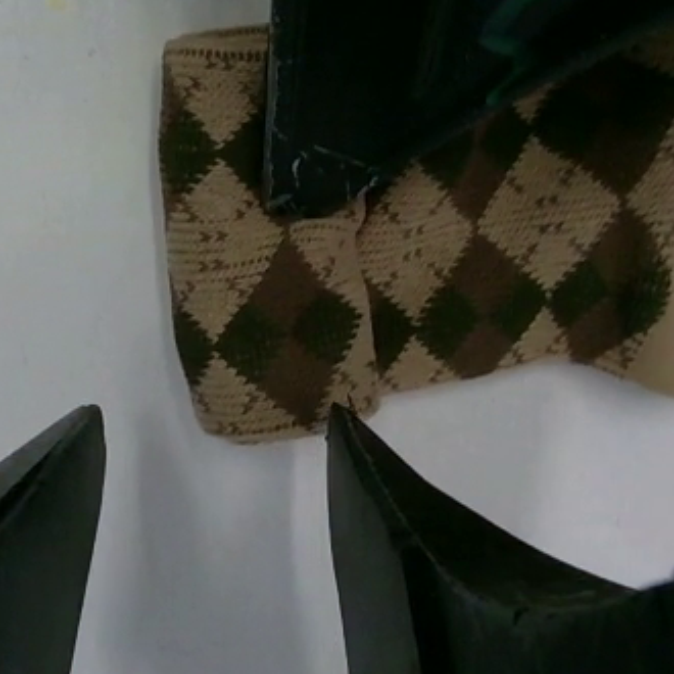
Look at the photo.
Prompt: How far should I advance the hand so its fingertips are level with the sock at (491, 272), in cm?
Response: Close to 4 cm.

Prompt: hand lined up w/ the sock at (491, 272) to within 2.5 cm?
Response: No

